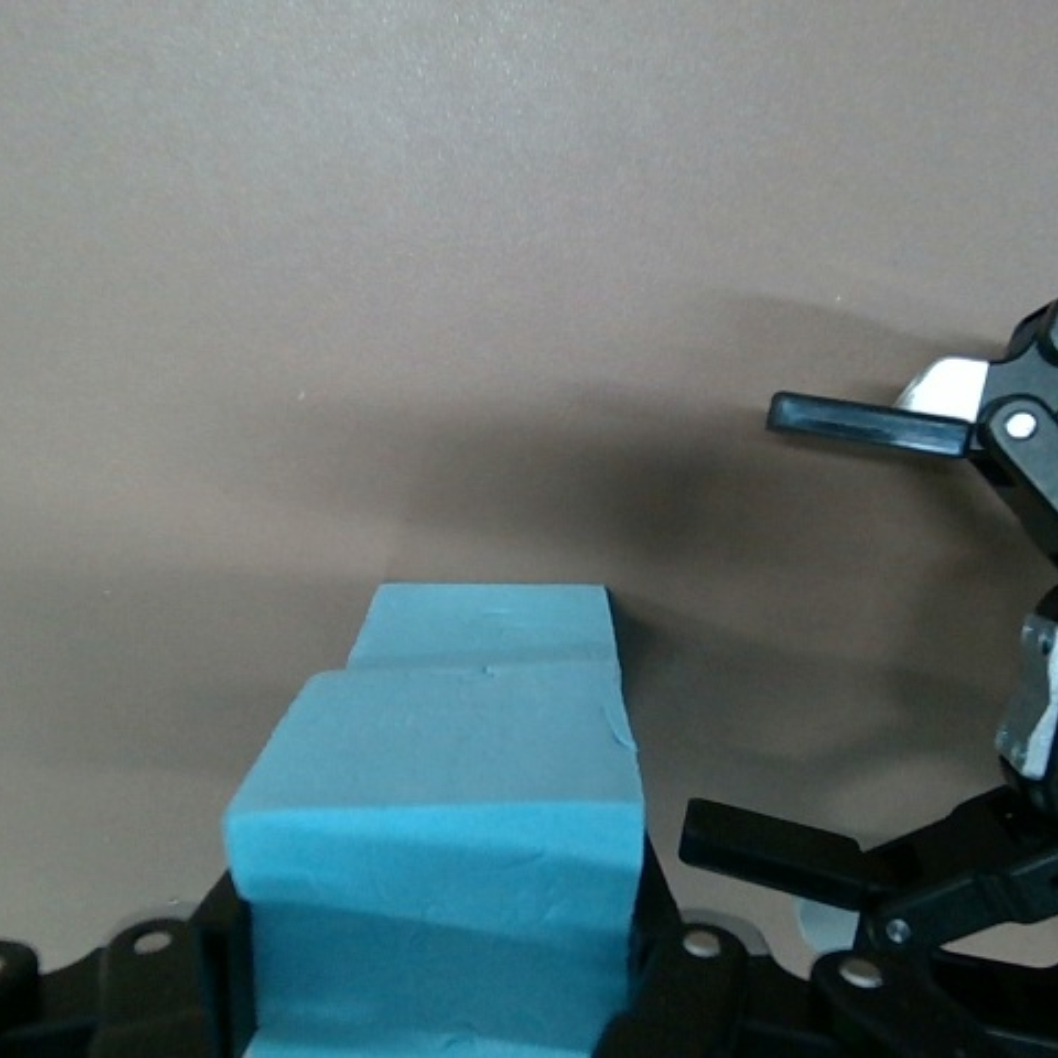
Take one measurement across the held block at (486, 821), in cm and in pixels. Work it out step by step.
Real size ~ 6.4 cm
Opposite edges: (223, 821), (644, 821)
Size in pixels = 644 - 223 = 421 px
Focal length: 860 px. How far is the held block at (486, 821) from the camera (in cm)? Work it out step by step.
Depth = focal length * real size / size in pixels = 860 * 6.4 / 421 = 13.1 cm
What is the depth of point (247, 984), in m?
0.131
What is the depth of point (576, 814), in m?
0.129
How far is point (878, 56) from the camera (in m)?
0.195
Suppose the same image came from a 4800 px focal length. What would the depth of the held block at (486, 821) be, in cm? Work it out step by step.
Depth = focal length * real size / size in pixels = 4800 * 6.4 / 421 = 73.0 cm
